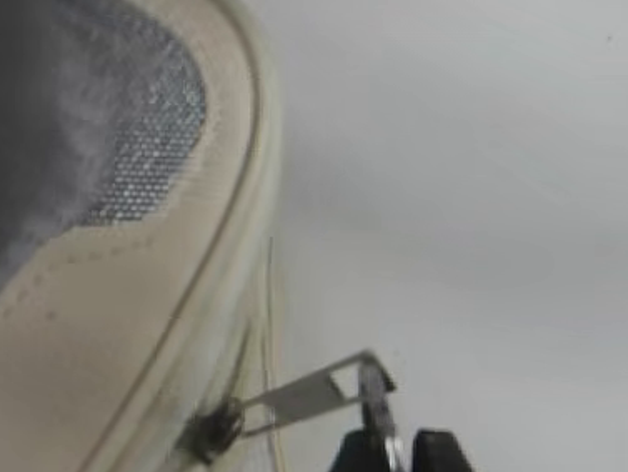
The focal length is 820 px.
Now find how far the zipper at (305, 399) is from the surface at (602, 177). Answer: Approx. 14.1 centimeters
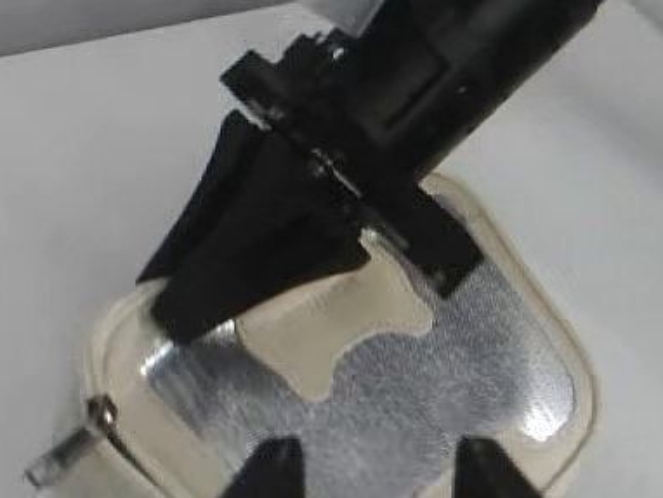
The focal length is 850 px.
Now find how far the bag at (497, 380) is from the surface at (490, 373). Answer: Approx. 0.4 centimeters
